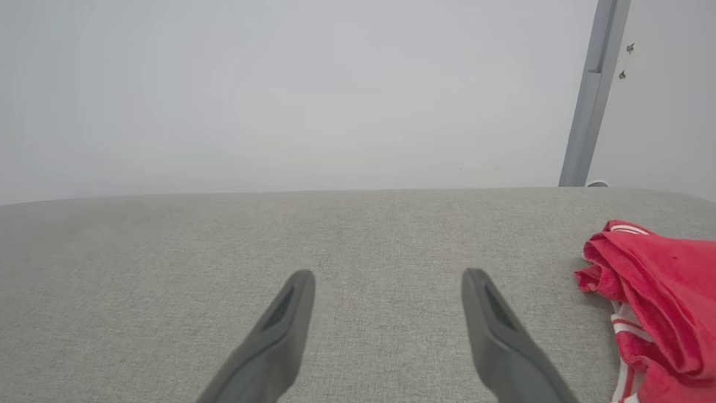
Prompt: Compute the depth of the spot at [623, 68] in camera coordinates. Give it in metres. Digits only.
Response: 0.554

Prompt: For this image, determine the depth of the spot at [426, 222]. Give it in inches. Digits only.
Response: 14.4

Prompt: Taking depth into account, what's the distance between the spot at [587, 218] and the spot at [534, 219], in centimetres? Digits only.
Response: 5.5

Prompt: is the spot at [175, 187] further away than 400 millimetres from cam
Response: yes

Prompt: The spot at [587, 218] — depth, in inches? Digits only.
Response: 13.9

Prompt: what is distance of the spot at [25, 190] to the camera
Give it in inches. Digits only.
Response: 27.2

